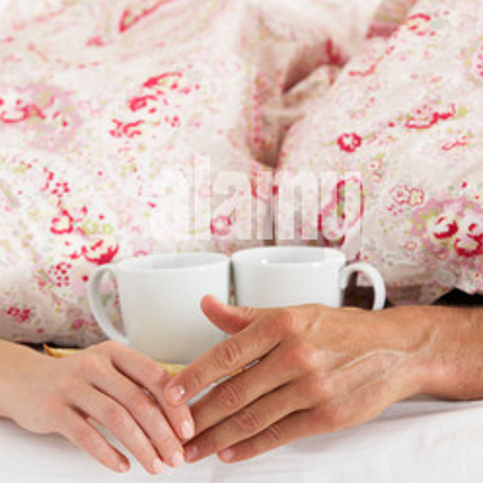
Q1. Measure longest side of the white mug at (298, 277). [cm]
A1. Around 10.7 cm, longest side.

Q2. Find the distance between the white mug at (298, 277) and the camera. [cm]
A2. The depth is 79.3 cm.

